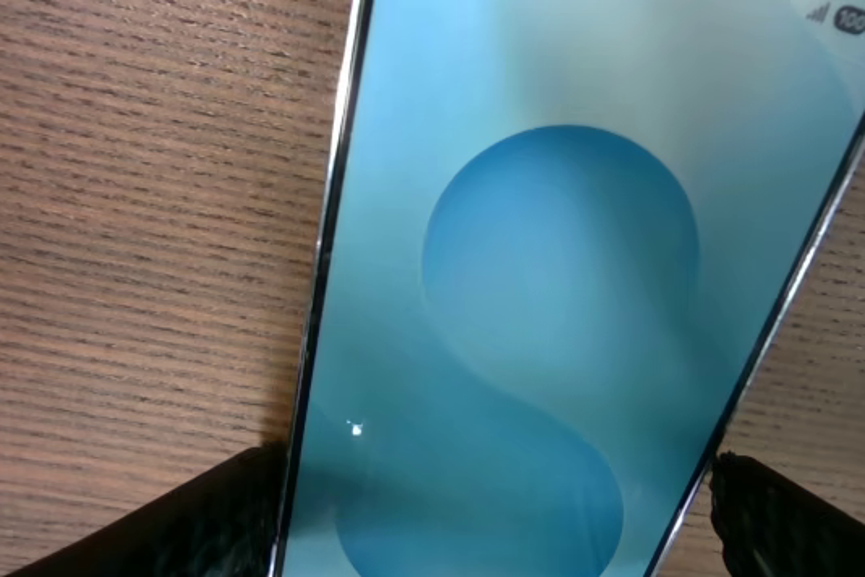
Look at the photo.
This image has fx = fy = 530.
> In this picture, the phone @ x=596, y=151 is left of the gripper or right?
Right.
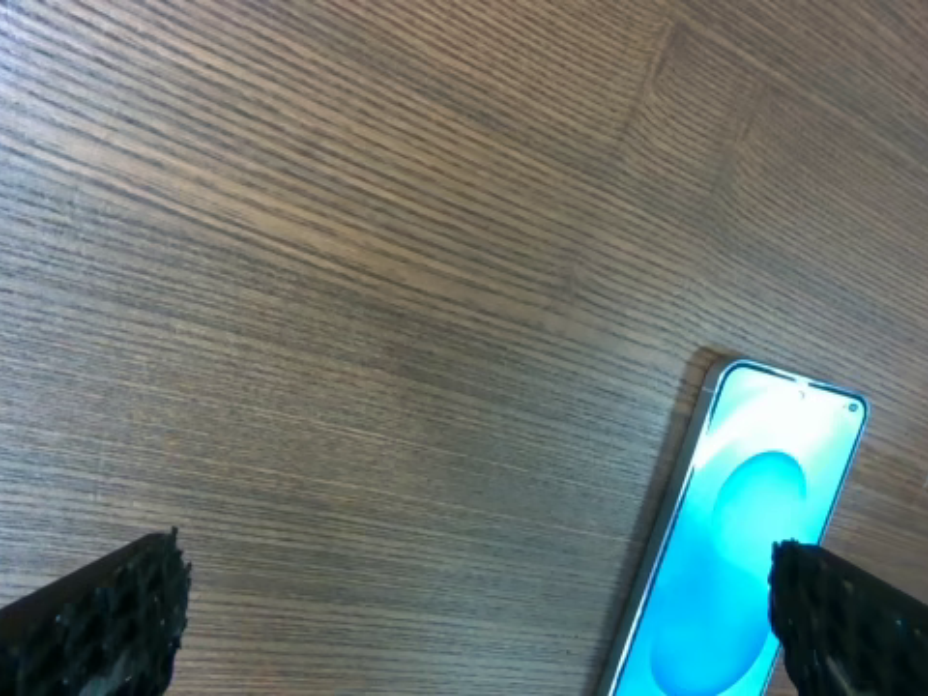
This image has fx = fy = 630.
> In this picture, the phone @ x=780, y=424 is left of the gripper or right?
Right.
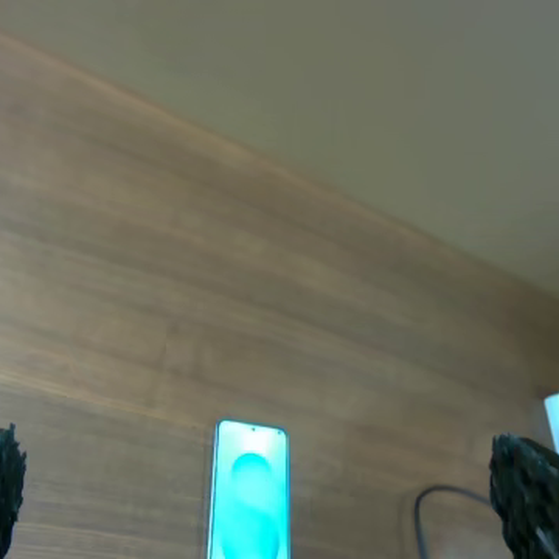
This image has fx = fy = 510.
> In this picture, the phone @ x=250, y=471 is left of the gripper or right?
Left.
